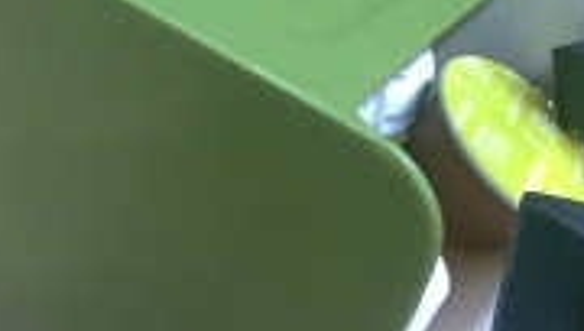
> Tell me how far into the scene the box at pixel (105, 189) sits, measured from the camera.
11.8 cm
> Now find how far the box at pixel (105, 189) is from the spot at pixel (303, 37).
4.2 cm
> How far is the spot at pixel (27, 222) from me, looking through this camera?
13.6 cm
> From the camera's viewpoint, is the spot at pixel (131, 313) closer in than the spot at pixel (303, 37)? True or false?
false
